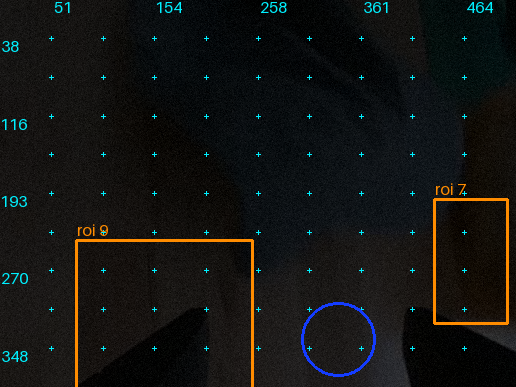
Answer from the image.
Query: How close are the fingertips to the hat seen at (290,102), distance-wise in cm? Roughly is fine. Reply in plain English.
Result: It's 15 cm.
